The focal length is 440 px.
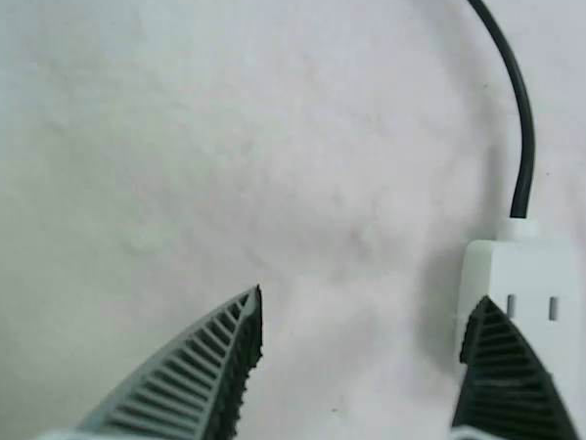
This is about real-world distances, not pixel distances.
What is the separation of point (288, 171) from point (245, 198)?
18 millimetres

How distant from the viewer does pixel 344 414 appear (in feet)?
0.491

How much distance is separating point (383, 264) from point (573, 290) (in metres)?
0.054

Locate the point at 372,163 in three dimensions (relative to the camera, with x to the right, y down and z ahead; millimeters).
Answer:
(27, -19, 149)

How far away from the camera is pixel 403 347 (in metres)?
0.148

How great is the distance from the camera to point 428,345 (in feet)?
0.485

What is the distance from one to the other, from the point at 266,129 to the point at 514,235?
8.9 cm

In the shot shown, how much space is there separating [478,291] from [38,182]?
0.153 metres

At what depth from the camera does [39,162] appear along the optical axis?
0.514 feet

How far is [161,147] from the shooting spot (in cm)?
15.4

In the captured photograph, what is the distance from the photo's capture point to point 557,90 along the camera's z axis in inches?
5.69

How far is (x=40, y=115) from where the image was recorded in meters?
0.157

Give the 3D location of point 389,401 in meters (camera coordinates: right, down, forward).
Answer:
(0.033, 0.061, 0.149)

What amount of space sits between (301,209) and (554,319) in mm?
82

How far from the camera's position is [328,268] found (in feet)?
0.492

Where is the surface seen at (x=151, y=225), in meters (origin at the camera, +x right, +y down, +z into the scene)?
(-0.050, 0.002, 0.154)

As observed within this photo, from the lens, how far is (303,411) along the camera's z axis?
0.151m
